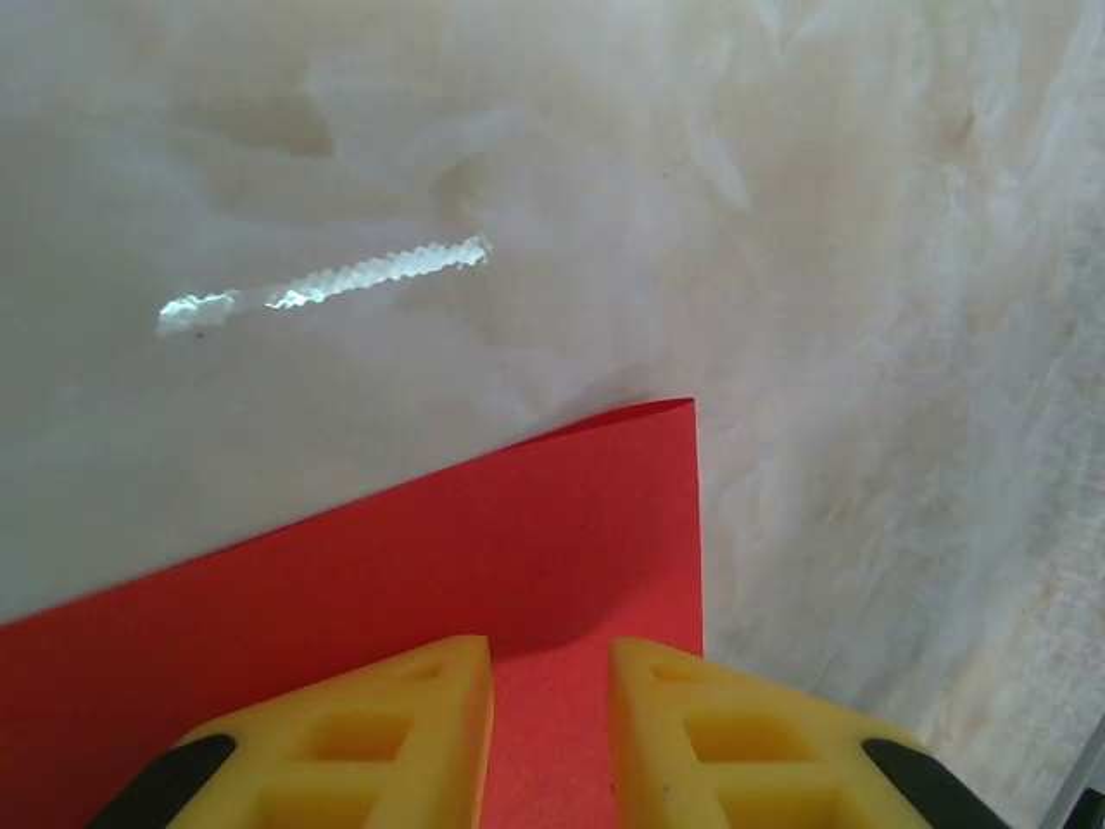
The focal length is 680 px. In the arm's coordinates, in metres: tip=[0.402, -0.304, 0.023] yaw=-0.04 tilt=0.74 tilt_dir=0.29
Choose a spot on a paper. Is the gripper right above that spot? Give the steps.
Paper: pixel (432, 553)
Going straight down, the gripper lands at: (530, 656)
Gap right in the image ~ -0.015 m
Gap up in the image ~ 0.019 m
Image right, in the arm's axes = (cos(yaw), sin(yaw)) = (cos(-0.04), sin(-0.04)) = (0.999, -0.040)
Image up, in the arm's axes = (-sin(yaw), cos(yaw)) = (0.040, 0.999)
Move = gap right * image right + gap up * image up = -0.015 * (0.999, -0.040) + 0.019 * (0.040, 0.999) = (-0.014, 0.020) m
Target = tip + move = (0.402, -0.304) + (-0.014, 0.020) = (0.388, -0.284) m
Length of the move = sqrt((-0.014)**2 + 0.020**2) = 0.024 m
Lined up (within 0.02 m)? 0.024 >= 0.02, so no
